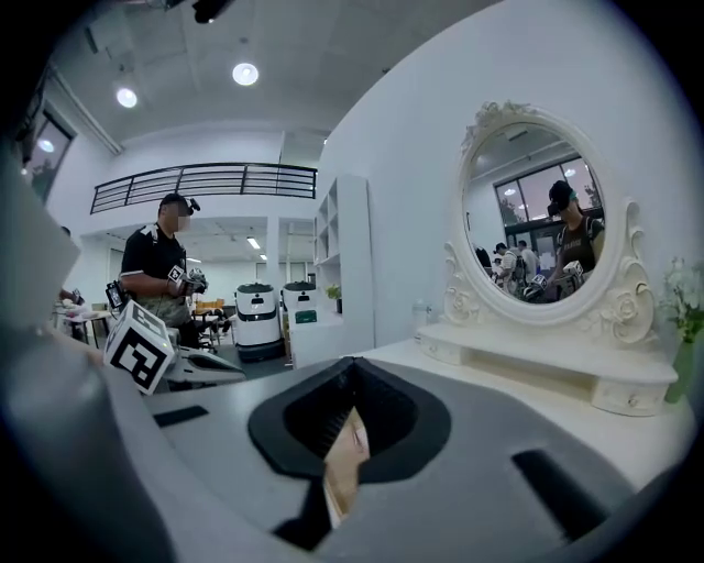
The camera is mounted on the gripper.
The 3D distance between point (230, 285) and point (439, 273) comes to 637.8 cm.
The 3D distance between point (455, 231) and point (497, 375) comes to 49.5 cm.
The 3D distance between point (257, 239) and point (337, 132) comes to 329.5 cm.
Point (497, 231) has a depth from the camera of 45.2 cm.
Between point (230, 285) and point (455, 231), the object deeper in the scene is point (230, 285).
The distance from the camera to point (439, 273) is 67.9 cm.
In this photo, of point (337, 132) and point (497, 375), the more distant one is point (337, 132).
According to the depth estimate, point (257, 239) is 405.7 cm from the camera.
